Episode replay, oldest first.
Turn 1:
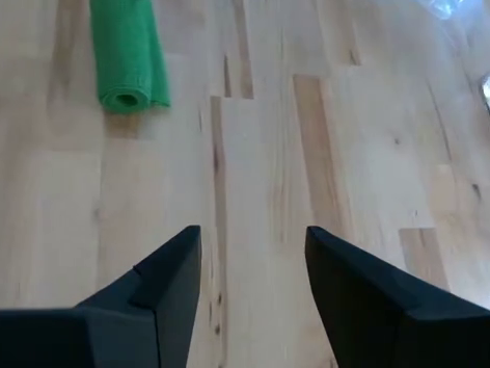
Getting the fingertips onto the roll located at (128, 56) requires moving 8.4 cm left, 5.5 cm up and 17.6 cm forward.
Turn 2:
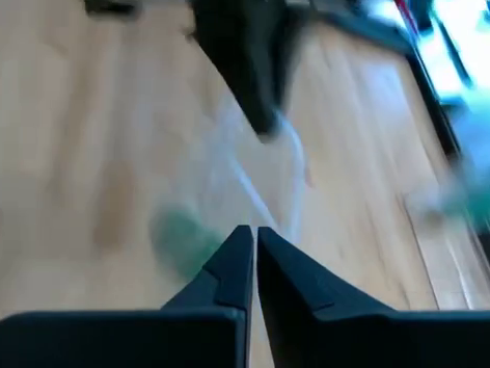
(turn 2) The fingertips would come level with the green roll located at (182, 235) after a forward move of 20.2 cm.
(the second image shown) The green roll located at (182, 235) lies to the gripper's left.
